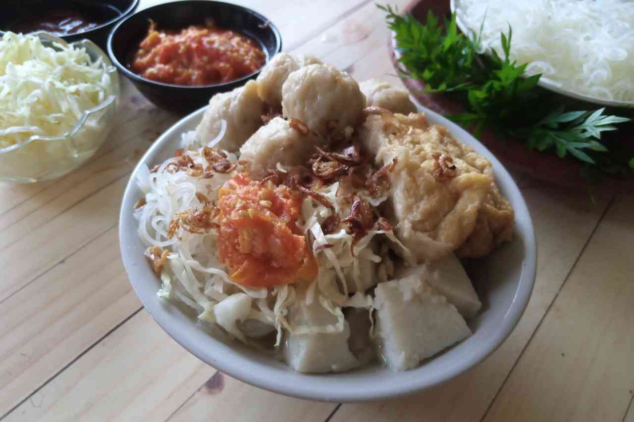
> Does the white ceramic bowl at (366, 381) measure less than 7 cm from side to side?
No.
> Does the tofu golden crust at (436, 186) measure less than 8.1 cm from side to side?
Yes.
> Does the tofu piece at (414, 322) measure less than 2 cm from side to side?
No.
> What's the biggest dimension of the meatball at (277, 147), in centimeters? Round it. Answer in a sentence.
The object referred to as the meatball at (277, 147) is roughly 4 cm long.
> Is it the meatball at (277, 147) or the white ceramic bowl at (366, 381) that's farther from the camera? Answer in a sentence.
Measured from the camera, the farther of the meatball at (277, 147) and the white ceramic bowl at (366, 381) is the meatball.
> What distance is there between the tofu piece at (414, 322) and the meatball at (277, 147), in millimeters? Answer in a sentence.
The distance from the tofu piece at (414, 322) to the meatball at (277, 147) is 102 mm.
